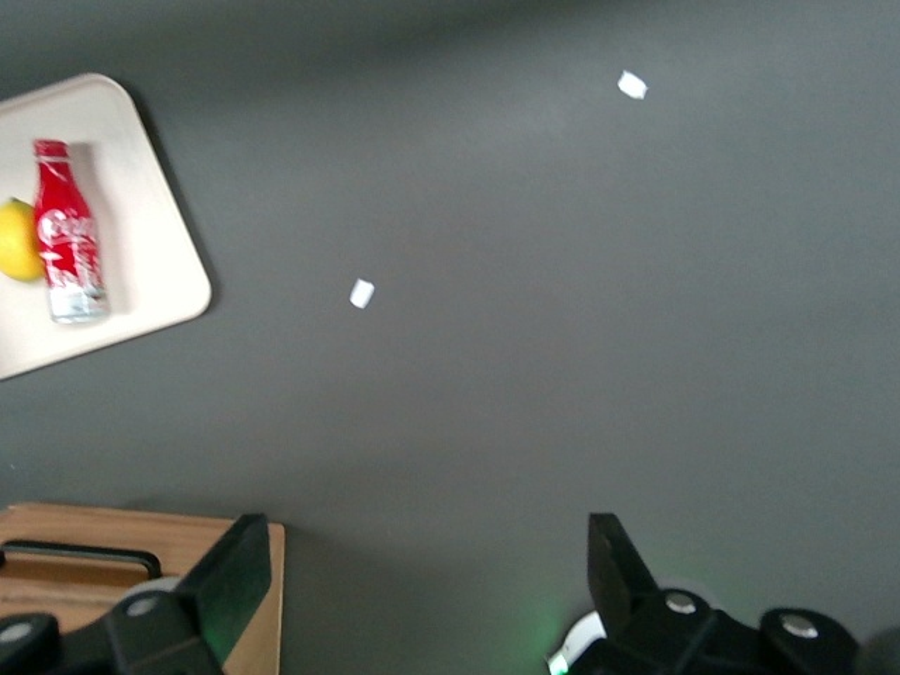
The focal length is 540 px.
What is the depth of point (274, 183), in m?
0.599
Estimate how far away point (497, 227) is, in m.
0.618
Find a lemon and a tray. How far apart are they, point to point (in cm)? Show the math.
Lemon: pixel (17, 239), depth ≈ 55.4 cm
Tray: pixel (155, 239), depth ≈ 60.6 cm
Gap in the image plane ≈ 11.5 cm
Depth gap = 60.6 - 55.4 = 5.2 cm
Total distance = √(gap in the image plane² + depth gap²) = √(11.5² + 5.2²) = 12.6 cm
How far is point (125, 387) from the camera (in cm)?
64.2
